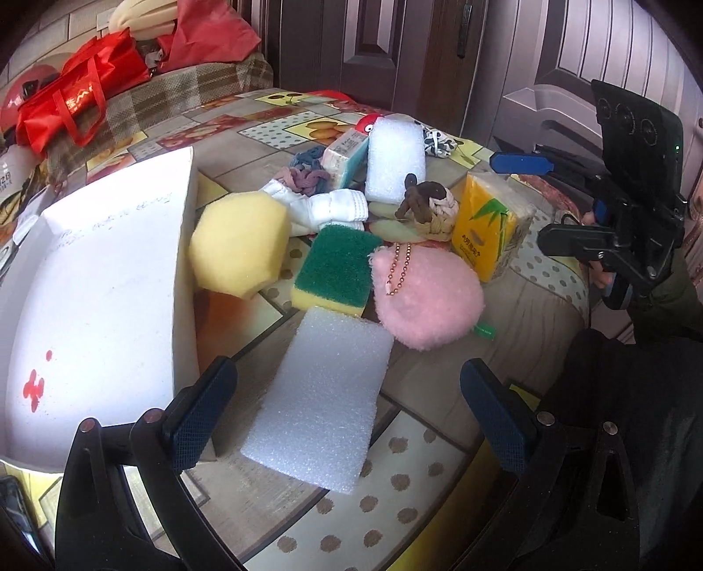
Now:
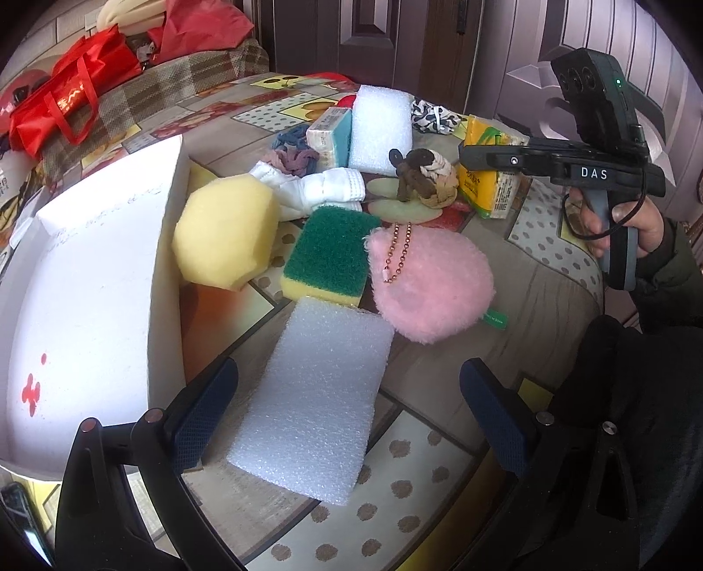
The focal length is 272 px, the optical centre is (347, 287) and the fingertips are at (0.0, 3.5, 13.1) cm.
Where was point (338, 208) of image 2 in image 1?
[344, 227]
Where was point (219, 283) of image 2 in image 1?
[233, 291]
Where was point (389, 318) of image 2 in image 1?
[390, 327]
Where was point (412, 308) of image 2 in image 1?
[411, 318]
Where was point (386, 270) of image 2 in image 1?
[389, 284]
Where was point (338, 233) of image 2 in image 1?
[344, 250]
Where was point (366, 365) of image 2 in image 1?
[370, 368]
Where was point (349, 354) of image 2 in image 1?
[354, 358]
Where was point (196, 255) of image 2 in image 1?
[212, 264]
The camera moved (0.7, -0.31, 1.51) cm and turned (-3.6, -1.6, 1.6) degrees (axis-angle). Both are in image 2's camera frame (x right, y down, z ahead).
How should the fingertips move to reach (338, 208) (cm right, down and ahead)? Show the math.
In image 1: (344, 227)
Lens distortion: small
Without the rotation = (344, 227) rotated by (3.6, 1.6, -1.6) degrees = (350, 209)
Shift in x = 350 - 338 = 12 px
Pixels from centre = 350 - 347 = 3 px
Depth = (focal length * move right - pixels from centre * move ahead) / shift = (272 * 0.7 - 3 * 1.51) / 12 = (190.4 - 4.53) / 12 = 185.87 / 12 = 15.5 cm
Right of the camera = (x - centre x) * depth / focal length = (338 - 347) * 15.5 / 272 = -0.5 cm
Down from the camera = (y - centre y) * depth / focal length = (208 - 287) * 15.5 / 272 = -4.5 cm
From the fingertips = (right, down, depth) - fingertips = (-0.5, -4.5, 15.5) - (0.0, 3.5, 13.1) = (-0.5, -8.0, 2.4) cm
Would the fingertips close on that exact spot? no
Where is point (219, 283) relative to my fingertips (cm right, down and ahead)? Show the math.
In image 1: (233, 291)
Lens distortion: too large to triangulate
Depth ≈ 14.0 cm
Right of the camera ≈ -7.2 cm
Down from the camera ≈ -0.2 cm
From the fingertips = (right, down, depth) - fingertips = (-7.2, -0.2, 14.0) - (0.0, 3.5, 13.1) = (-7.2, -3.7, 0.9) cm
Would the fingertips close on that exact spot? no
